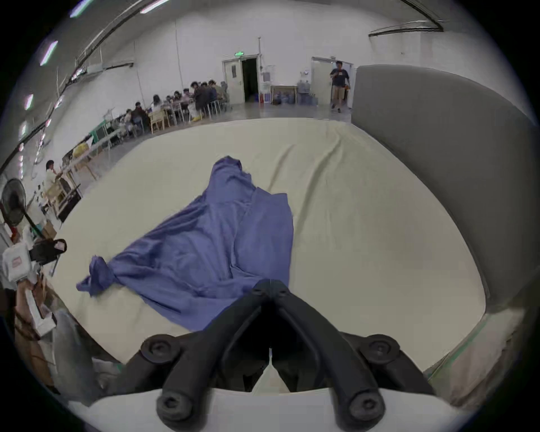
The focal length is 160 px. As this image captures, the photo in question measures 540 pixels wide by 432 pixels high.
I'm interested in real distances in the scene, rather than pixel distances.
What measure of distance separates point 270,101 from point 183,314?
22.851 ft

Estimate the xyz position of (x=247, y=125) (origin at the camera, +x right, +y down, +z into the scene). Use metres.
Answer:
(-0.148, -0.608, 0.963)

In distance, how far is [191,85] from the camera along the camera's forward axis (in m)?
3.189

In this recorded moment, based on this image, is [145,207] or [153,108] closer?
[145,207]

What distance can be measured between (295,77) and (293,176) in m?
6.924

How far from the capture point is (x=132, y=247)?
290mm

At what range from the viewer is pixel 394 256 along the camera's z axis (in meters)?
0.272

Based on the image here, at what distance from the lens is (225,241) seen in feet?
1.041

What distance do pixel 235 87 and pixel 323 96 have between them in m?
3.687

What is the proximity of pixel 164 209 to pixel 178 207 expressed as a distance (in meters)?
0.048

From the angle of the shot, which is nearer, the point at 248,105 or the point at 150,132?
the point at 150,132

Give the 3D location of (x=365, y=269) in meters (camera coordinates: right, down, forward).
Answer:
(0.185, 0.102, 0.263)

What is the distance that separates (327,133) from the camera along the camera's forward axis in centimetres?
80.5

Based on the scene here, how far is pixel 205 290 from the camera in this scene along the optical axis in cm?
24.7

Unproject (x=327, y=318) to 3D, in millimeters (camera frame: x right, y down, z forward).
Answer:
(92, 162, 210)

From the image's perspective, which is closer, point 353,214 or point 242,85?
point 353,214

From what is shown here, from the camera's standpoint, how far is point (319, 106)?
5090 mm

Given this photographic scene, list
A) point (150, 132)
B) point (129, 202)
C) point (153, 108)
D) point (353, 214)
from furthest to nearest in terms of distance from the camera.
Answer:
1. point (150, 132)
2. point (153, 108)
3. point (129, 202)
4. point (353, 214)

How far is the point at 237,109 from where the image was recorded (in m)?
4.764

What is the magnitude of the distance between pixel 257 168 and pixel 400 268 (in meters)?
0.499

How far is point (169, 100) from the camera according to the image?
3840 mm

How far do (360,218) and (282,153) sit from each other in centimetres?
39.7

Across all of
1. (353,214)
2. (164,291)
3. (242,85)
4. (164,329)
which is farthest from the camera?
(242,85)
